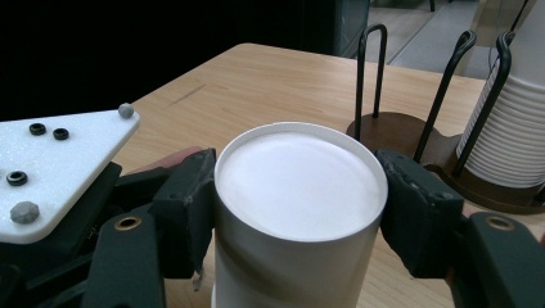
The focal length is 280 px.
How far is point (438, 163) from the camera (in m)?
0.287
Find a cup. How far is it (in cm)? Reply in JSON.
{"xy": [300, 177], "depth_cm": 8.8}
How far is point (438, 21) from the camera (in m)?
2.490
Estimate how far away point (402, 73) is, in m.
0.466
